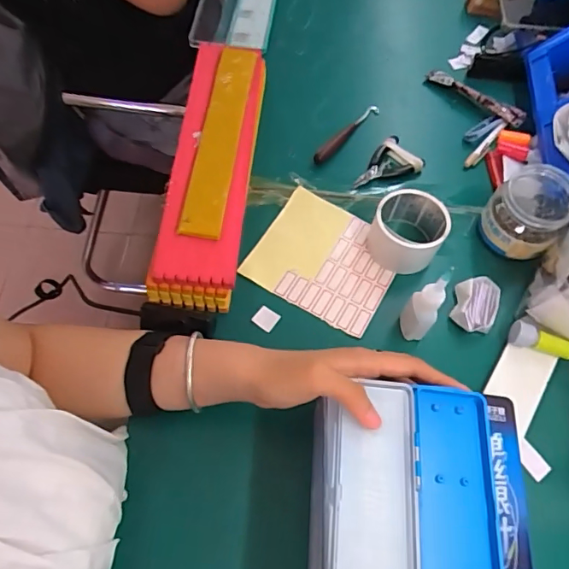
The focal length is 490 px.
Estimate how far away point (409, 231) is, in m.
0.497
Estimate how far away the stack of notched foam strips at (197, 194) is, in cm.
55.4
